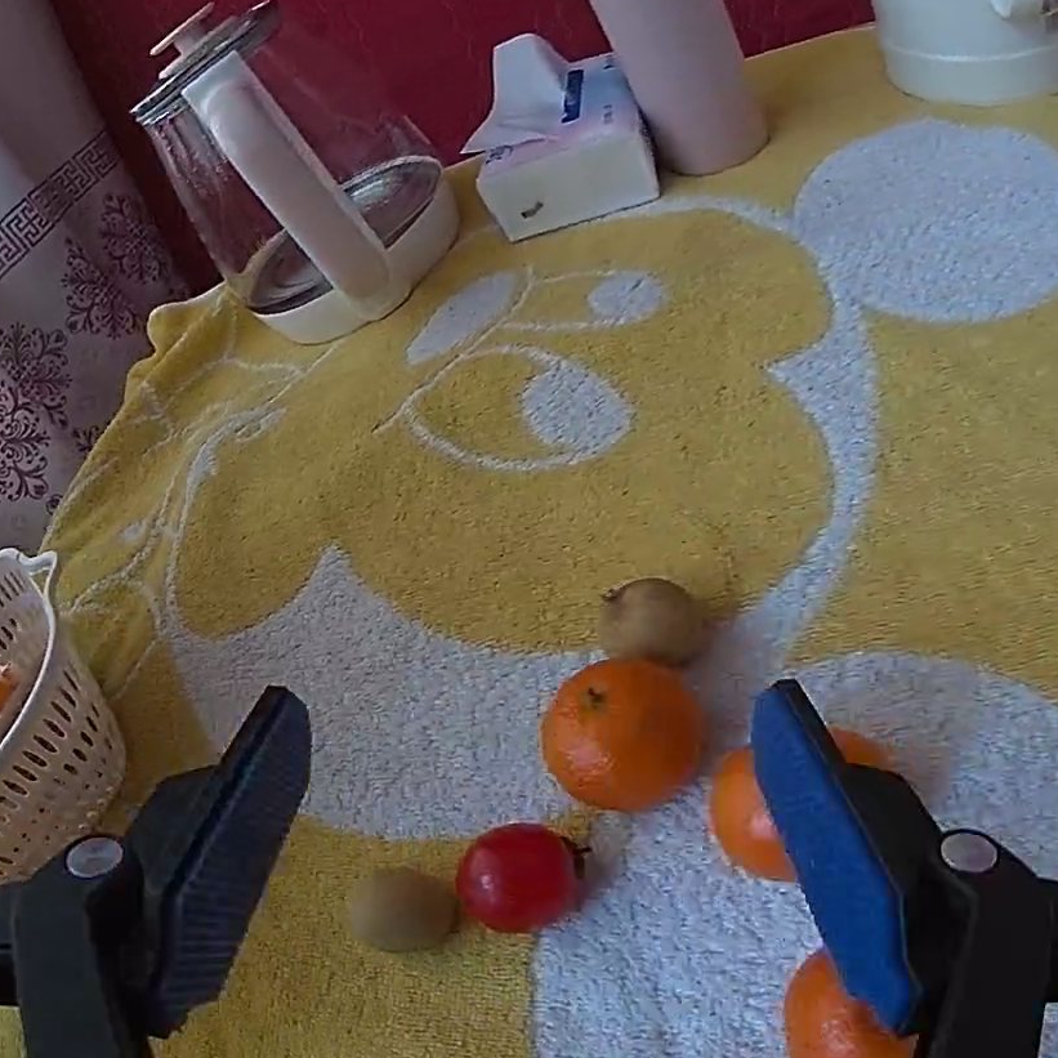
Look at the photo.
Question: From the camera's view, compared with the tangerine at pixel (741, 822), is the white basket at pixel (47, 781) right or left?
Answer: left

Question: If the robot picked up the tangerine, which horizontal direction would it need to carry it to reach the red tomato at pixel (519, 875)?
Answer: left

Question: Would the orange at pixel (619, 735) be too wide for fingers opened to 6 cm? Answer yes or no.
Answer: No.

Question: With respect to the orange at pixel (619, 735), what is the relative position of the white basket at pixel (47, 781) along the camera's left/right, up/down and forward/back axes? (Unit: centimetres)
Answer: left by 19.7, down by 4.8, forward by 5.4

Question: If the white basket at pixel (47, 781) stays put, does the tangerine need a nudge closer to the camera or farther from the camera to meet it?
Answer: farther

